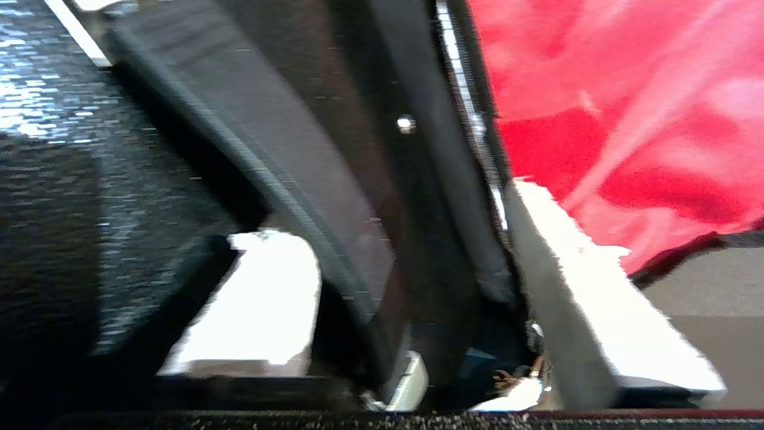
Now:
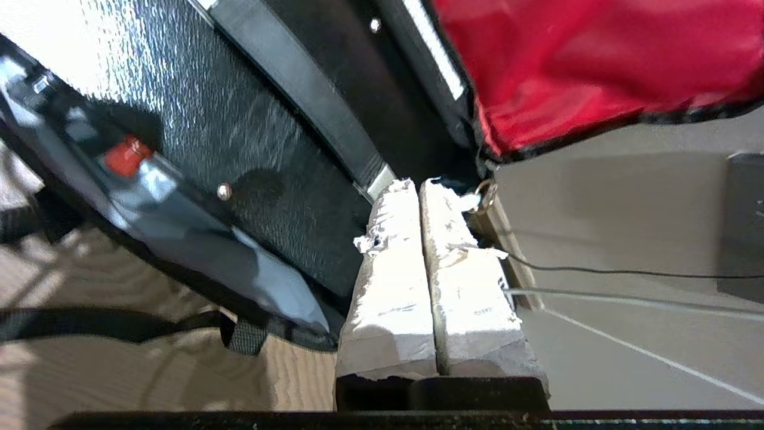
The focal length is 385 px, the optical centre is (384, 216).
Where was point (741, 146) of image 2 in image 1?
out of view
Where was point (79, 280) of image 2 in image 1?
out of view
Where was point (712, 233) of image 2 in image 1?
out of view
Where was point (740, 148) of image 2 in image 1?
out of view
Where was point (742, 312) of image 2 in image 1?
out of view
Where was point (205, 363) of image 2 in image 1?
out of view
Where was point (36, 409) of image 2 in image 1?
out of view
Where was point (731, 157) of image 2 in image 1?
out of view
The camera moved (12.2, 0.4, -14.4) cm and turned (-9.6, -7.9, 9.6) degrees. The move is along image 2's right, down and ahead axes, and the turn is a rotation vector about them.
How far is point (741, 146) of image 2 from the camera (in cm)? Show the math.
Same point in image 1: out of view, so can't triangulate
Depth ≈ 26.9 cm
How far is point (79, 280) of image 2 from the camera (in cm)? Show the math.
Same point in image 1: out of view, so can't triangulate
Depth ≈ 29.9 cm
